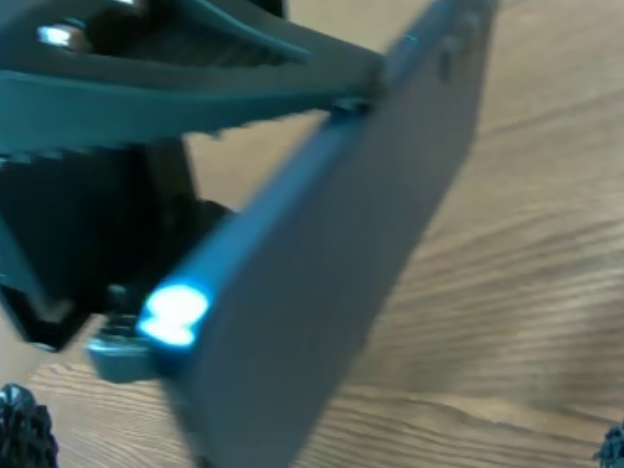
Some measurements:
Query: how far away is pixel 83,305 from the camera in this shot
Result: Approximately 0.178 m
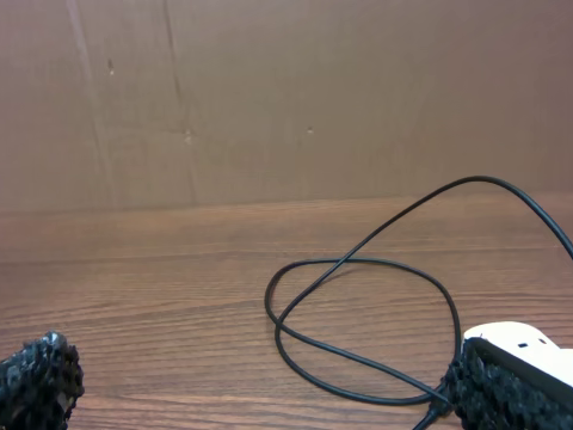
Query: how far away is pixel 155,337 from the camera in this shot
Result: Approximately 0.366 m
